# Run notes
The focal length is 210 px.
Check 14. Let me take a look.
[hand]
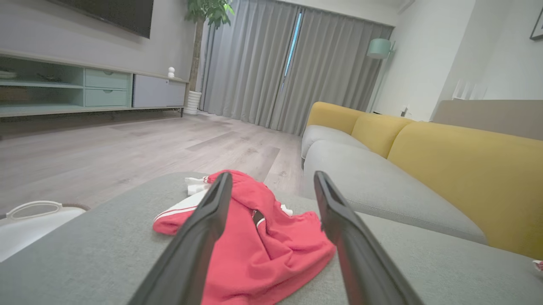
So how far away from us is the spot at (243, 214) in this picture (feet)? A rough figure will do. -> Somewhere near 1 ft.
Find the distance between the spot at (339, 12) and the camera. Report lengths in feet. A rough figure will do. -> Somewhere near 10 ft.
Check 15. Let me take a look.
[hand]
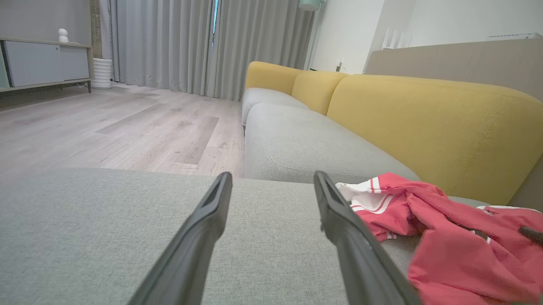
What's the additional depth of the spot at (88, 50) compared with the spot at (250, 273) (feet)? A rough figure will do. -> Roughly 6 ft.
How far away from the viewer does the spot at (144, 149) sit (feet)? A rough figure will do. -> Around 4 ft.
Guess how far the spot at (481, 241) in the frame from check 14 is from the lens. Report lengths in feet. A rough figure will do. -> Depth: 2 ft.
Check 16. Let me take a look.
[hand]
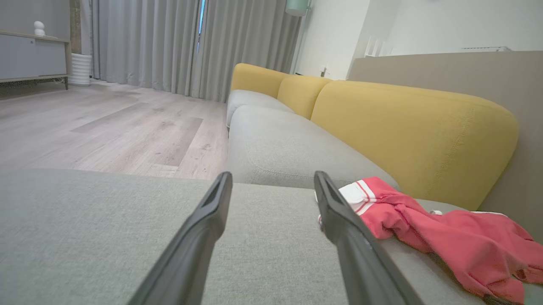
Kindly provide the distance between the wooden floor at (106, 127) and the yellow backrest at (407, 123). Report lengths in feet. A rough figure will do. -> Estimated: 6 ft.
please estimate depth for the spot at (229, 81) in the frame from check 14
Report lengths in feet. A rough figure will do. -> I'd estimate 12 ft.
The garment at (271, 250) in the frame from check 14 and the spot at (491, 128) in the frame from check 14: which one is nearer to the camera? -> The nearer one is the garment at (271, 250) in the frame from check 14.
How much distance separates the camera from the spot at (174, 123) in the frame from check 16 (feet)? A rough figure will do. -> Roughly 6 ft.
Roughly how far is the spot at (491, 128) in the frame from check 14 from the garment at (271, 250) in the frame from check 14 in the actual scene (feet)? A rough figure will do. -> I get 5 ft.
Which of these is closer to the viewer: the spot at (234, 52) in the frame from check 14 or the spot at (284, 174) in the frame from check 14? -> The spot at (284, 174) in the frame from check 14.
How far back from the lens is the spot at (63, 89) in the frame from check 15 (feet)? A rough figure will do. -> Somewhere near 7 ft.
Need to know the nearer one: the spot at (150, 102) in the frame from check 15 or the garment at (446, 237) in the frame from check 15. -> The garment at (446, 237) in the frame from check 15 is in front.
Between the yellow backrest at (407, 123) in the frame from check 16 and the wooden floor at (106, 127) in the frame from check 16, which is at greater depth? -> The wooden floor is deeper.
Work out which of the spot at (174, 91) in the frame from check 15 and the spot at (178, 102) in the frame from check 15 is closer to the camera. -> The closer one is the spot at (178, 102) in the frame from check 15.
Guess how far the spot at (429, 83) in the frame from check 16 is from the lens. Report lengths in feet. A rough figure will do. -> 3 ft or so.
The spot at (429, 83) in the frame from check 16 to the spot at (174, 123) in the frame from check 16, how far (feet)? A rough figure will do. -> It comes to 6 ft.
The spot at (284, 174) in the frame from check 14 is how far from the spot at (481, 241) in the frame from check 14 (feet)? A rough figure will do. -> That's roughly 4 ft.
